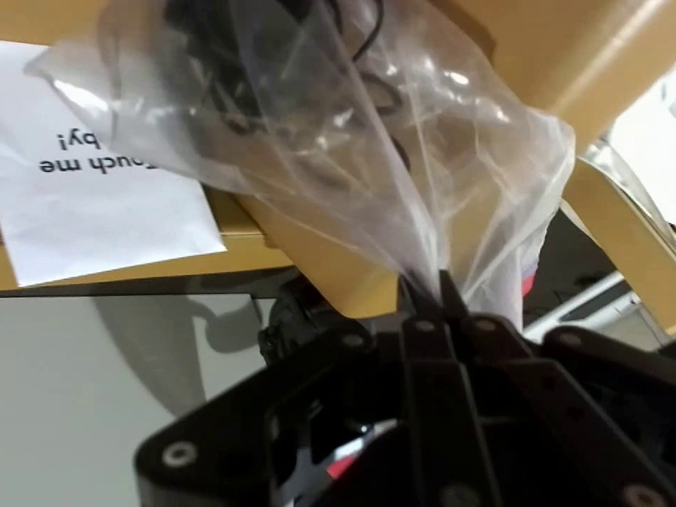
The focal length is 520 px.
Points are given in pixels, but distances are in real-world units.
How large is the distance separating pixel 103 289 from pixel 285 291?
2.921 ft

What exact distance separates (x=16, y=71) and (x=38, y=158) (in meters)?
0.118

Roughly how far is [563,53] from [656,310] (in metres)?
0.443

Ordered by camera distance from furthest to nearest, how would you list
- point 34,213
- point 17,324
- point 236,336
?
point 236,336 > point 17,324 > point 34,213

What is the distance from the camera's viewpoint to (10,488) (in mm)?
1421

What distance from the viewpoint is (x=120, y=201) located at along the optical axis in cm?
59.1

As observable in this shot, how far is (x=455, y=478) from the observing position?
7.2cm

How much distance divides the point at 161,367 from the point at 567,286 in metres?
1.739

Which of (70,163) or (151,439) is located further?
(70,163)

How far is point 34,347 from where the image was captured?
1.686 metres

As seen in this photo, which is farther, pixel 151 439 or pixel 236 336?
pixel 236 336

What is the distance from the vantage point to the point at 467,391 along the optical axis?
0.095m

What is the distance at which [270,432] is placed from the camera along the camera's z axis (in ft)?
0.305

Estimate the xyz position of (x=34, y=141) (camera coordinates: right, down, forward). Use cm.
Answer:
(-33.5, -12.3, 56.9)

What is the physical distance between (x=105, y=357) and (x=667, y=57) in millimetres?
1846

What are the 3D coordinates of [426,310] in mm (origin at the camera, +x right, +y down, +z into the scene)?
(24, 15, 138)

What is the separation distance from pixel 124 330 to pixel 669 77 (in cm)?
181.6

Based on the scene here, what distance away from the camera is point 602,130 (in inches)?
19.02

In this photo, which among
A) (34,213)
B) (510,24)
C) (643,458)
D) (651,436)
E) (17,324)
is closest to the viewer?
(643,458)

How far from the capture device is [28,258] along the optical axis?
511mm

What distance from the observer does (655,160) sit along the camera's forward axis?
2.598 ft

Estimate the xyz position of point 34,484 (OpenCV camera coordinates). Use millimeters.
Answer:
(-863, 657, 1460)

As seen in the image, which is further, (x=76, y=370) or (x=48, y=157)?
(x=76, y=370)
